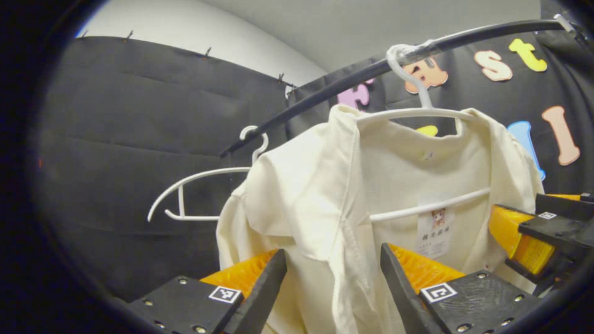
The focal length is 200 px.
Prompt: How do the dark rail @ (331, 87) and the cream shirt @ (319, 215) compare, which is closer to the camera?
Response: Comparing how far the dark rail @ (331, 87) and the cream shirt @ (319, 215) are from the camera, the nearer is the cream shirt.

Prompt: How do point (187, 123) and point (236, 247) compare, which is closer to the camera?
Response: Comparing how far point (187, 123) and point (236, 247) are from the camera, the nearer is point (236, 247).

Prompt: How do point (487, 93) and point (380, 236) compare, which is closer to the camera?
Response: Comparing how far point (487, 93) and point (380, 236) are from the camera, the nearer is point (380, 236).

